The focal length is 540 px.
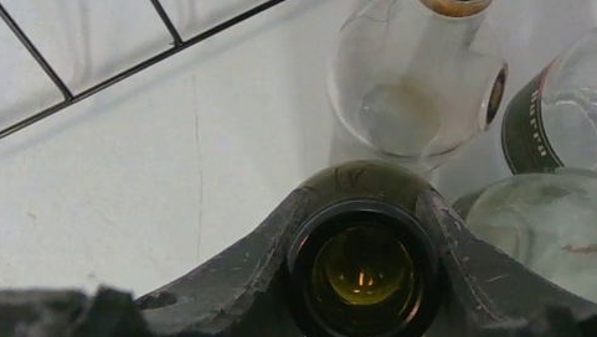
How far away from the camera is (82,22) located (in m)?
0.42

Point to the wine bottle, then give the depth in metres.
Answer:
(363, 276), 0.114 metres

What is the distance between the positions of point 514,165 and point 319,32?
17.5cm

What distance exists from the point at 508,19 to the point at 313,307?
352mm

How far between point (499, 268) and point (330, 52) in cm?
32.9

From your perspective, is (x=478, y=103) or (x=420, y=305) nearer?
(x=420, y=305)

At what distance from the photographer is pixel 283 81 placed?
401 millimetres

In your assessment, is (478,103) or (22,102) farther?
(22,102)

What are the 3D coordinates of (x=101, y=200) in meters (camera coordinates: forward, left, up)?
(0.401, 0.138, -0.022)

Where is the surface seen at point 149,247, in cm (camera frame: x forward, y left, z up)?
(39.3, 10.3, -5.5)

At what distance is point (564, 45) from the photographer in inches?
15.16

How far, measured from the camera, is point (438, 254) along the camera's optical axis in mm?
101

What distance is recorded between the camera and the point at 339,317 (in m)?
0.11

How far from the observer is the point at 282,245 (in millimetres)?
108

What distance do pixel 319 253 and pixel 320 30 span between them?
315mm

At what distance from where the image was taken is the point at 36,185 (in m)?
0.41

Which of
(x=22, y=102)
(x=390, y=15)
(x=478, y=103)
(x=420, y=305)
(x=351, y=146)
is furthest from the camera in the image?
(x=22, y=102)

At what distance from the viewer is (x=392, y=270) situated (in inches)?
4.45
